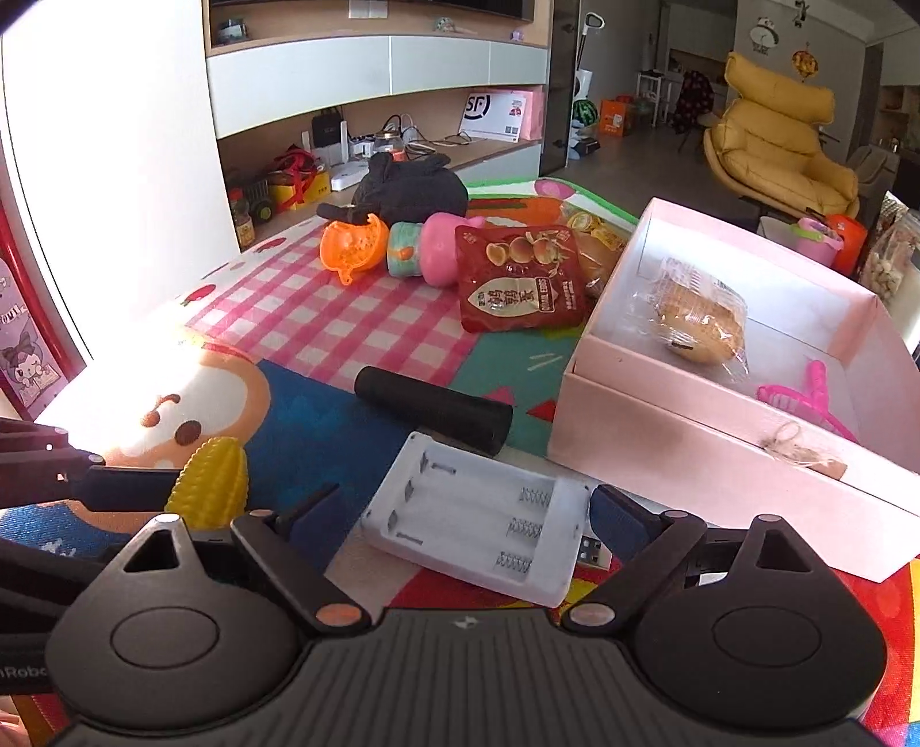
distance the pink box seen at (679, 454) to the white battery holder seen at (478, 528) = 8.1cm.
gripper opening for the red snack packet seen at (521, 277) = 8.0cm.
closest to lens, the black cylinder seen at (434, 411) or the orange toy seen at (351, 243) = The black cylinder.
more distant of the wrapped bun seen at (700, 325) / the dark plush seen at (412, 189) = The dark plush.
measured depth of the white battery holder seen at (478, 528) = 13.1cm.
